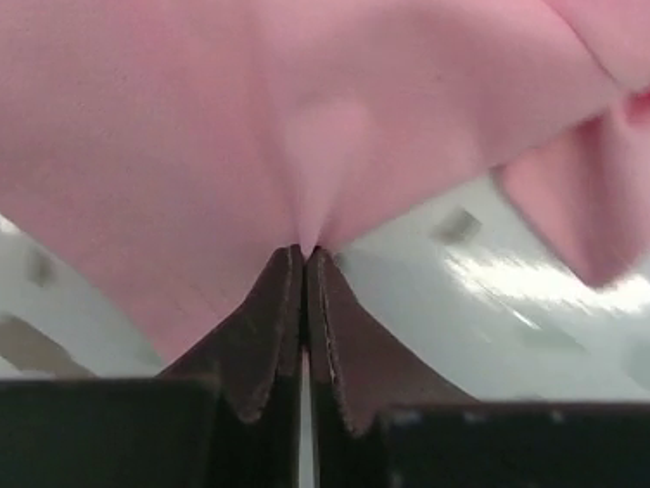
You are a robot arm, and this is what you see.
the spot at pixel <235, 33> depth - 135mm.
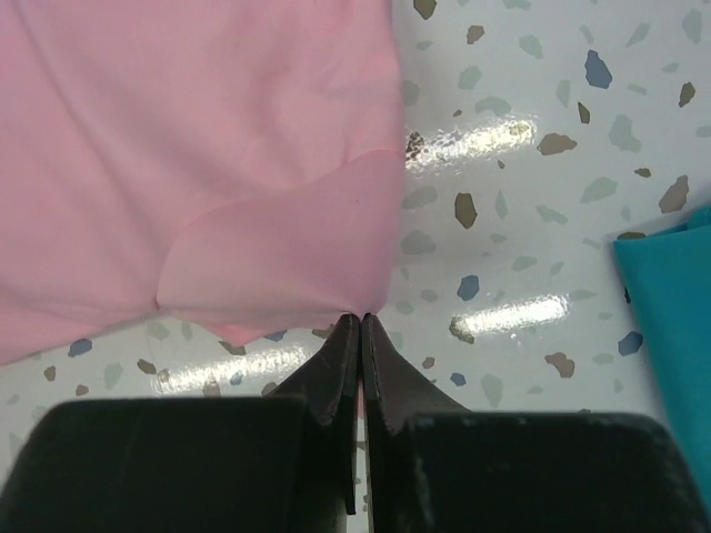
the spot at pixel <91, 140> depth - 245mm.
